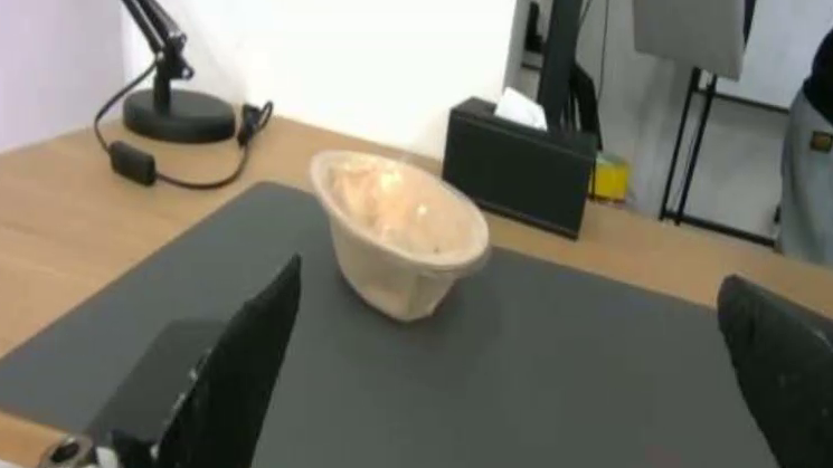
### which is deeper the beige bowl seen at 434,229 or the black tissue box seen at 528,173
the black tissue box

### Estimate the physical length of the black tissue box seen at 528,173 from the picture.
19.5 cm

